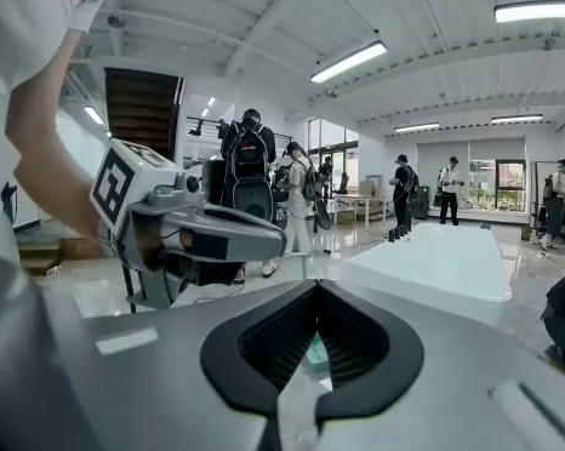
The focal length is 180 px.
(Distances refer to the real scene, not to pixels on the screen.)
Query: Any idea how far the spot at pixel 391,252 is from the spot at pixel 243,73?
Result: 342.8 centimeters.
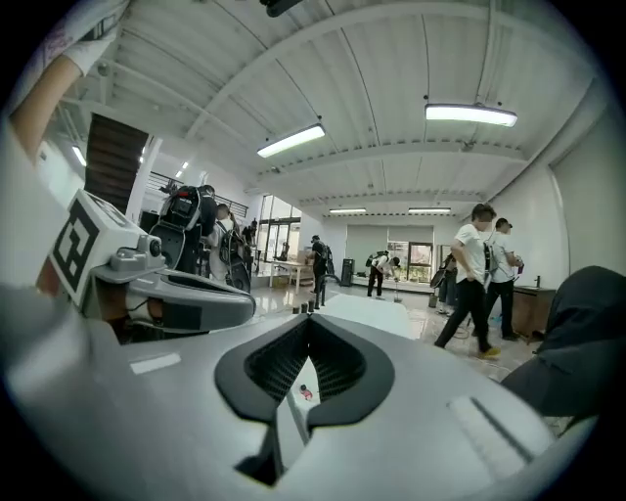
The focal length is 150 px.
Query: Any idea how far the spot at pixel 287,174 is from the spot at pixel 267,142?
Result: 84.1 centimeters.
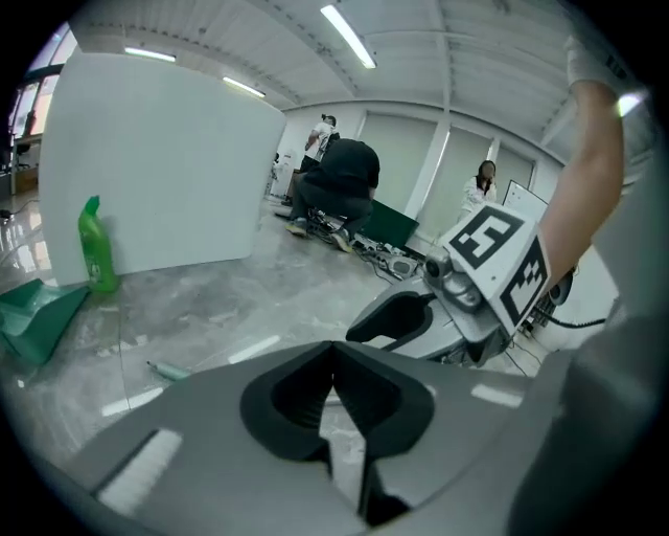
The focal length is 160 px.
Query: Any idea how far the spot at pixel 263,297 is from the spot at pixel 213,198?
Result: 35.0 centimeters.
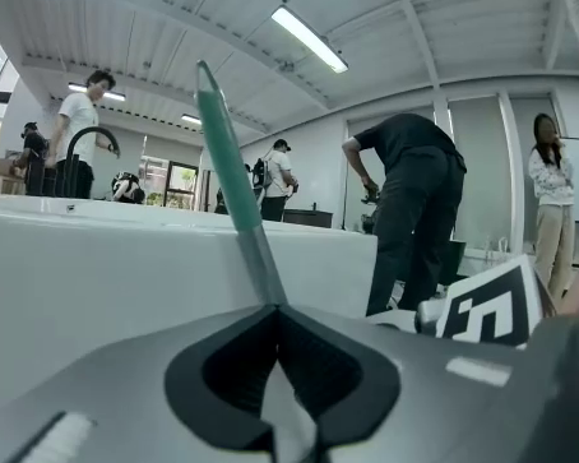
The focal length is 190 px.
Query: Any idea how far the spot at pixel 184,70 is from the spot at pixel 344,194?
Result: 359.7 centimeters.
